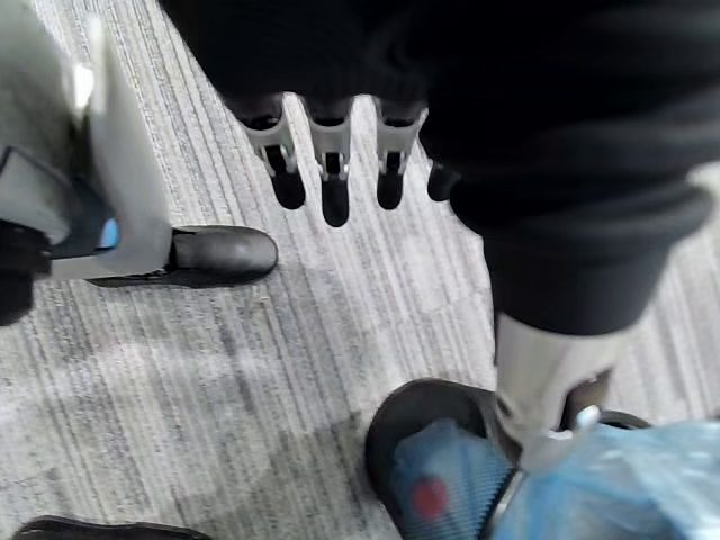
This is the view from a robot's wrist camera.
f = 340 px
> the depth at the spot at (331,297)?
roughly 42.5 cm
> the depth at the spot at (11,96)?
roughly 8.0 cm
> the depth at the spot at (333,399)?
roughly 41.3 cm
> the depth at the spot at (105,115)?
roughly 10.5 cm
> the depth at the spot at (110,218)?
roughly 13.0 cm
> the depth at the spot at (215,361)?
roughly 37.9 cm
